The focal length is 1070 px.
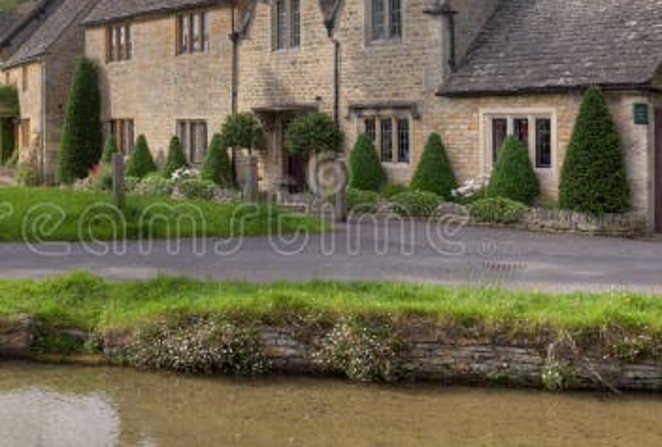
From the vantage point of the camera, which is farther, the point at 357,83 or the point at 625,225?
the point at 357,83

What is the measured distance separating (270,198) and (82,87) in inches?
615

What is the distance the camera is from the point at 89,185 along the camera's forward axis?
1560 inches

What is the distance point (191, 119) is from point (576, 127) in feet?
55.3

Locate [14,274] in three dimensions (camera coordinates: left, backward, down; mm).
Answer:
(5300, -17441, 856)

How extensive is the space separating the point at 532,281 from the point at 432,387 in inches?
179

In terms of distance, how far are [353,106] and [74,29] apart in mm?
18576

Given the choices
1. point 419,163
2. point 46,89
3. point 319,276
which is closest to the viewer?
point 319,276

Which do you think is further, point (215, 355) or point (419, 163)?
point (419, 163)

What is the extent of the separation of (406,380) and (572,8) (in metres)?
19.4

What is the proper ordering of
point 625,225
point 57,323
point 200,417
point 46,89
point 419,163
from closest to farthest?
point 200,417, point 57,323, point 625,225, point 419,163, point 46,89

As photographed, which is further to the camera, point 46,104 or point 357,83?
point 46,104

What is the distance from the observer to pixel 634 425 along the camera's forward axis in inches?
472

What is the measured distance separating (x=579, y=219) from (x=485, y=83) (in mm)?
5351

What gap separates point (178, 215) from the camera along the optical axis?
24.7 metres

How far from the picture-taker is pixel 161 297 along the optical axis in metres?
15.3

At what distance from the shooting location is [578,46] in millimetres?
28867

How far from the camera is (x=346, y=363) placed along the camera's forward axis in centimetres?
1356

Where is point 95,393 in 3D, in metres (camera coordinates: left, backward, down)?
(2.84, -12.66, 2.04)

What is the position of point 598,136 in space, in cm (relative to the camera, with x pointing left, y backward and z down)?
(-636, -2646, -209)

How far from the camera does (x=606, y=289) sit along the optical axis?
16255mm

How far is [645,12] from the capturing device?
2823 cm

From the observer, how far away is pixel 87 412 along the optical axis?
38.8 feet
